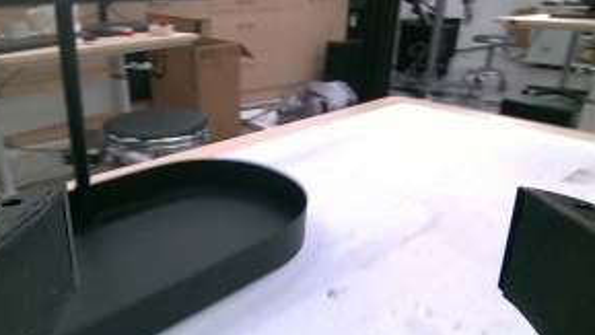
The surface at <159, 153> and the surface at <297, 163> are 803 mm apart.
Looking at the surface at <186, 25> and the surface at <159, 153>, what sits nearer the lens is the surface at <159, 153>.
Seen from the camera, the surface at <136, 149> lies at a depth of 1193 mm.
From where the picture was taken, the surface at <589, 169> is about 533 mm away.
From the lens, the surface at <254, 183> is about 413 mm away.
